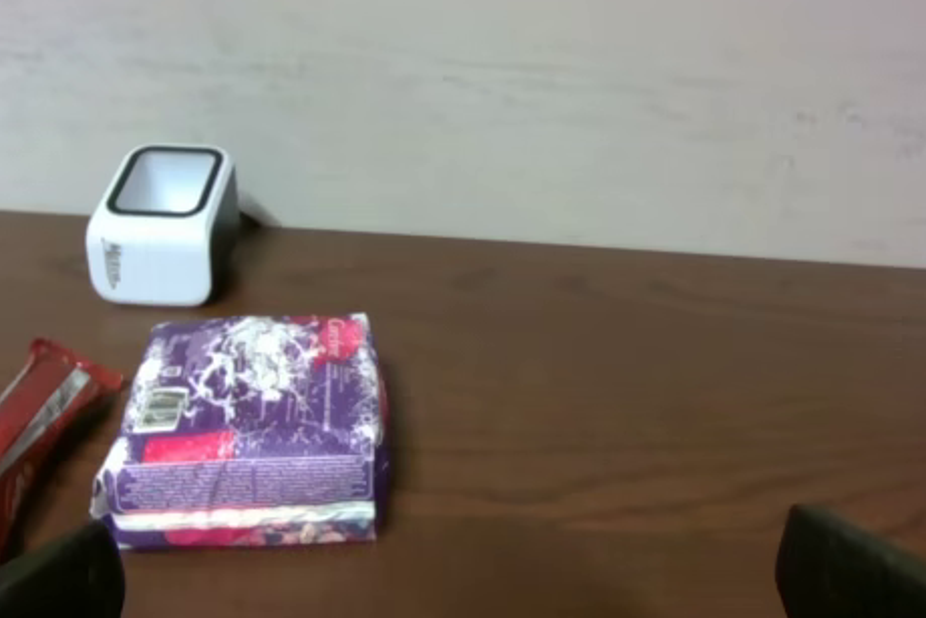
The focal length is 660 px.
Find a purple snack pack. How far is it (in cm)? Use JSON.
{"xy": [248, 459], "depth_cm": 27.0}
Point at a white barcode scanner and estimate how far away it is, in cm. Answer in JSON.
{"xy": [164, 222], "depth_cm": 45.4}
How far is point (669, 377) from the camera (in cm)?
42.8
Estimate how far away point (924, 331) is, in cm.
49.9
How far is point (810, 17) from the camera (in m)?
0.501
